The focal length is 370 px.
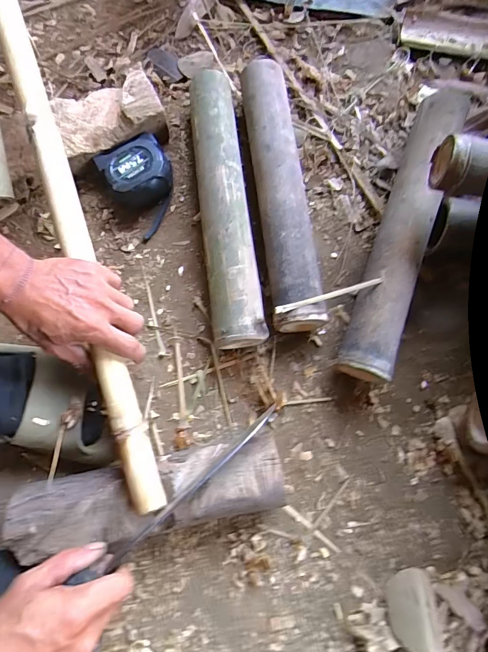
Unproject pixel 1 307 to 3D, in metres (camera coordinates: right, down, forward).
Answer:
(-0.209, -0.016, 0.323)

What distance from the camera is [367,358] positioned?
0.393 meters

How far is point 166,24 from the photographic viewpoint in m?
0.543

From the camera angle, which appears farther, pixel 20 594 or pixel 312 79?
pixel 312 79

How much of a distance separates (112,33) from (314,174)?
368mm

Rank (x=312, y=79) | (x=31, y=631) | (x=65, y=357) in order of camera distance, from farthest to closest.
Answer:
(x=312, y=79) → (x=65, y=357) → (x=31, y=631)

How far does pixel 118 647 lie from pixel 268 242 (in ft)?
1.491

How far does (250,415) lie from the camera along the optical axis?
17.07 inches

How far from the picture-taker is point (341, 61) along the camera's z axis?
527mm

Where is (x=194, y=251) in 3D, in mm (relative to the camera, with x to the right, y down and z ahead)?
(-63, -95, 478)

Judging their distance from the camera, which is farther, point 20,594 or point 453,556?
point 453,556

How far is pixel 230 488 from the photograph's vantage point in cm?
36.1

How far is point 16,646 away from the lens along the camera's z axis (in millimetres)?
257

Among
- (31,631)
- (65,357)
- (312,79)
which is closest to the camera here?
(31,631)

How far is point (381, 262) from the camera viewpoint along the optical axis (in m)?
0.419

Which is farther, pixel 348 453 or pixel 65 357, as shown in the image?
pixel 348 453

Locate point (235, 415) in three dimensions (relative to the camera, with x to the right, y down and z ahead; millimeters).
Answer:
(-10, 104, 433)

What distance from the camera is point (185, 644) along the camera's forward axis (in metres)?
0.384

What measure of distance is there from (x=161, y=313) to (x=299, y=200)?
21.3 cm

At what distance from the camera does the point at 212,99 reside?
1.522 feet

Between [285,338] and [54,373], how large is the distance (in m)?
0.261

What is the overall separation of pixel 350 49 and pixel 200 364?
0.490 m

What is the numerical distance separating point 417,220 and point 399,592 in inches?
15.56
